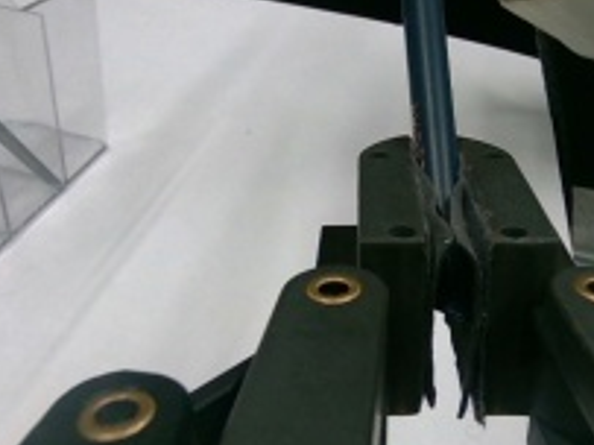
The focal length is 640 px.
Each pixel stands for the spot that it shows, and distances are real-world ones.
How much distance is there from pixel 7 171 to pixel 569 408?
242 mm

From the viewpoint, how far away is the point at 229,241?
0.945ft

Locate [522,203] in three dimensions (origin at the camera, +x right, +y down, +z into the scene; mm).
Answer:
(33, -3, 90)

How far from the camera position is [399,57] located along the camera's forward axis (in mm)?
473

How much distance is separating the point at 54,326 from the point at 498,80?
1.151 feet

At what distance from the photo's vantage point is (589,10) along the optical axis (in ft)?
1.039

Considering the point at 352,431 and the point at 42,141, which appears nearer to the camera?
the point at 352,431

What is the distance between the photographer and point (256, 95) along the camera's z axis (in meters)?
0.402

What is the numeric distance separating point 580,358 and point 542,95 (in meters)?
0.426

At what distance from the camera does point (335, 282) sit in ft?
0.254

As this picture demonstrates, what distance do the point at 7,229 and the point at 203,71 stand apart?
0.184 metres

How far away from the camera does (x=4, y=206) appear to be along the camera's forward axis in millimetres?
268

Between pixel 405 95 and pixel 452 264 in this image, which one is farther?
pixel 405 95

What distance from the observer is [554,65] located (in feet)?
1.507

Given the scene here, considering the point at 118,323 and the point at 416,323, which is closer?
the point at 416,323

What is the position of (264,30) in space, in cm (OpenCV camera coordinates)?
(-2.2, -14.5, 48.6)

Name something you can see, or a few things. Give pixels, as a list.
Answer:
- held brush (425, 57)

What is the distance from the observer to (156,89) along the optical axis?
394 millimetres
